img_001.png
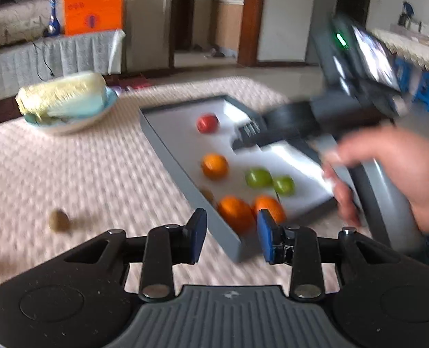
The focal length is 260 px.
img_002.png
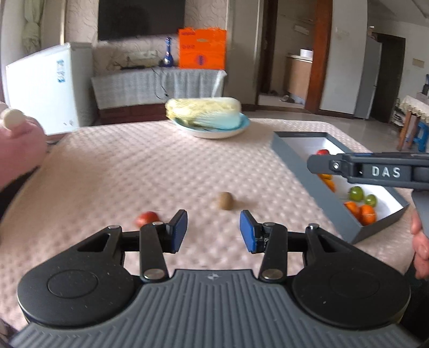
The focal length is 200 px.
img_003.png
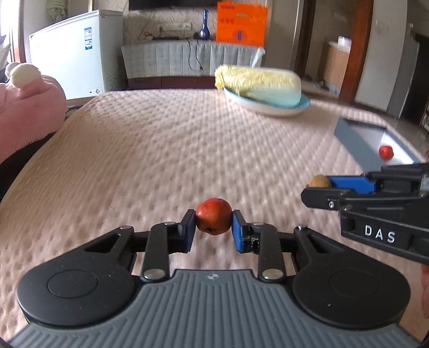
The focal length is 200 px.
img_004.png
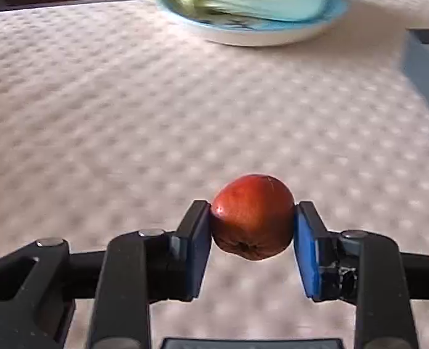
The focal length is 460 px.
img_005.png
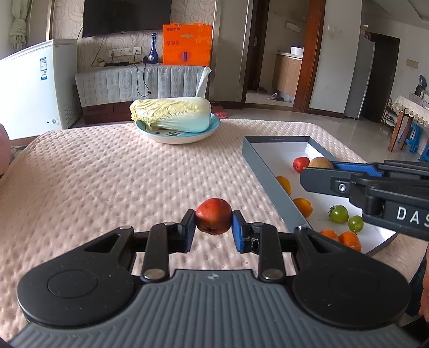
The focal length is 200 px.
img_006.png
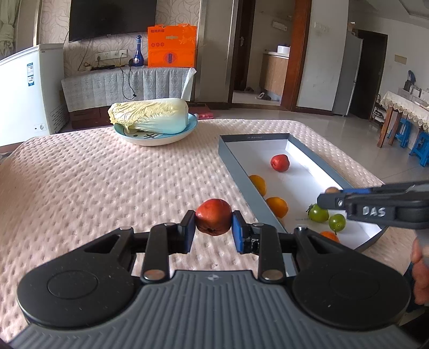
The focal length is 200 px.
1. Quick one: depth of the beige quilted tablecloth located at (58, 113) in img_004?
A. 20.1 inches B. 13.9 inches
B
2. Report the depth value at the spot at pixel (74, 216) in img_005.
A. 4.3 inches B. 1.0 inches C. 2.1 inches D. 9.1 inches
D
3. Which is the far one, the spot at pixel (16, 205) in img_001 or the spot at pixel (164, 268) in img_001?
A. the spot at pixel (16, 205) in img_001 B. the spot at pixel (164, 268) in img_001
A
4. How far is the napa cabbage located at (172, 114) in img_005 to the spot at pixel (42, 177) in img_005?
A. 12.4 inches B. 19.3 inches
A
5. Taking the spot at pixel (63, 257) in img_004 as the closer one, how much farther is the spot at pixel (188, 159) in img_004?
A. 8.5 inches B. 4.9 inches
A
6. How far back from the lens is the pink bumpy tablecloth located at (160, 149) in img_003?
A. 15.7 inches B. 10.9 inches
B
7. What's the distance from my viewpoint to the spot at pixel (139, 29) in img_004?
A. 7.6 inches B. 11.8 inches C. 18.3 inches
C
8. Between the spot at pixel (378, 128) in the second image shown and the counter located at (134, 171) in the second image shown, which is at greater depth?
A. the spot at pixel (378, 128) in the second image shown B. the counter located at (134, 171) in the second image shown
A
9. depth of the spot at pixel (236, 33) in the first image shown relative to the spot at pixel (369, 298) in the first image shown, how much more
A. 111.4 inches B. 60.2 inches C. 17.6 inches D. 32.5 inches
A
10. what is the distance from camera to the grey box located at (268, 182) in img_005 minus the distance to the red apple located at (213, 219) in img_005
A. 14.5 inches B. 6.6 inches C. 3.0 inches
B
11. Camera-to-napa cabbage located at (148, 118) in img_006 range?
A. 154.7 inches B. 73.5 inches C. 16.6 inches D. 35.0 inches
C
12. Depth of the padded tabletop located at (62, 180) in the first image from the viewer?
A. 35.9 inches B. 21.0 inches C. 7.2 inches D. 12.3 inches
D
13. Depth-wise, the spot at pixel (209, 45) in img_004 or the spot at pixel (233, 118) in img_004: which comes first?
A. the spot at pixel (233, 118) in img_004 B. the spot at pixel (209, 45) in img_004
A
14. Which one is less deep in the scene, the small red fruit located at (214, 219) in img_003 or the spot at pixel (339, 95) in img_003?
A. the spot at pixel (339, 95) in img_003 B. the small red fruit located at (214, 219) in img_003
B
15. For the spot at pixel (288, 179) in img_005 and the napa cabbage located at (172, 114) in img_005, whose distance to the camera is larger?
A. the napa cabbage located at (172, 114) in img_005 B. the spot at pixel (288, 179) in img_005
A
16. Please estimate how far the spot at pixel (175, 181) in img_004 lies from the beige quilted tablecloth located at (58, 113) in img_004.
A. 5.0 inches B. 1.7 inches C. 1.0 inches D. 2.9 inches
A
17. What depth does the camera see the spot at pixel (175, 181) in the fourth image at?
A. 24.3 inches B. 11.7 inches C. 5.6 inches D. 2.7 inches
B
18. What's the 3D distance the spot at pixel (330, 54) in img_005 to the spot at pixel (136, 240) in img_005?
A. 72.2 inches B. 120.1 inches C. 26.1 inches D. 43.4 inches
B
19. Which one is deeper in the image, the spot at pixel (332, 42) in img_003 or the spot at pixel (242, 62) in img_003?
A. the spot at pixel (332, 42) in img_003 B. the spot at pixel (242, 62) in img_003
A
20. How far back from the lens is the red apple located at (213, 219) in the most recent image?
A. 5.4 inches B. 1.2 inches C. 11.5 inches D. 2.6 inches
A
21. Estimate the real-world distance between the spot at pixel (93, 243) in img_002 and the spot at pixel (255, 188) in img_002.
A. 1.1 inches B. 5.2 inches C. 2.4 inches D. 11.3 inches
D
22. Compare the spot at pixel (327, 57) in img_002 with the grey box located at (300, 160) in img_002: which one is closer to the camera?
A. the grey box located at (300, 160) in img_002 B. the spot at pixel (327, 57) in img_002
A
